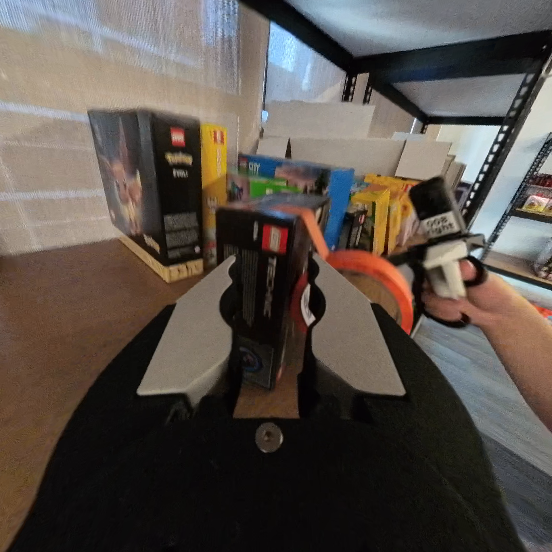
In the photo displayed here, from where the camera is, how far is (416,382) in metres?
0.064

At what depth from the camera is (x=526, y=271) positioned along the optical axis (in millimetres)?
2158

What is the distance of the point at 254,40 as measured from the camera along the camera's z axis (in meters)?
0.638

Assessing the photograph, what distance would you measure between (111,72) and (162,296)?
1.553ft

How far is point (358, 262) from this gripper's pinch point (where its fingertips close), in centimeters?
7.1

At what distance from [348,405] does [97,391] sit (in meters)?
0.069

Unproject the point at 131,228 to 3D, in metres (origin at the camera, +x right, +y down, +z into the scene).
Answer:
(-0.294, -0.097, 0.471)

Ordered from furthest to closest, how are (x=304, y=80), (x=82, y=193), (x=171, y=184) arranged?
(x=304, y=80) > (x=82, y=193) > (x=171, y=184)

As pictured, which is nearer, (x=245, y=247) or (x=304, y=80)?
(x=245, y=247)

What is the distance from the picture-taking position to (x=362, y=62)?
36.72 inches

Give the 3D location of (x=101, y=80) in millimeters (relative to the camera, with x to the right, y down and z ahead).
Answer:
(-347, -387, 459)

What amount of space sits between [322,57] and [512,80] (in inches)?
33.15

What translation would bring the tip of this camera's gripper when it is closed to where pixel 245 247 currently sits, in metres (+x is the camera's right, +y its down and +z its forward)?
(-0.024, -0.009, 0.036)

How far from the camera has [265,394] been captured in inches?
9.88

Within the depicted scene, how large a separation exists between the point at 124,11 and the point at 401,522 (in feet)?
2.476

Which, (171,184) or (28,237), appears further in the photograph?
(28,237)

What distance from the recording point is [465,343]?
217.9 centimetres

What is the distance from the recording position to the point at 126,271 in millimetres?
442

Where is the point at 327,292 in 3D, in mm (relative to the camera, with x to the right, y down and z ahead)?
(22, 7, 99)

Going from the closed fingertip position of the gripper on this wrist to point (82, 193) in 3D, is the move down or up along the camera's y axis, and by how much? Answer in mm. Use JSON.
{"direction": "up", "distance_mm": 164}

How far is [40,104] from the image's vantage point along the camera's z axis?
0.411 m

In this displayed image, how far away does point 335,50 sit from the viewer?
844 millimetres

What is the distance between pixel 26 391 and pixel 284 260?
28.5cm

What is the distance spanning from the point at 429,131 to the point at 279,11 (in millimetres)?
2013

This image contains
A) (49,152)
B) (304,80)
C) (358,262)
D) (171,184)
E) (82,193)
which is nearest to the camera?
(358,262)

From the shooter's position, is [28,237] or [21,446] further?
[28,237]

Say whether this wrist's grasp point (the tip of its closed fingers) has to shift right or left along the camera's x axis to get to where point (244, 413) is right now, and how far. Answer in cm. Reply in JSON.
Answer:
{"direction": "left", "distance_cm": 3.1}
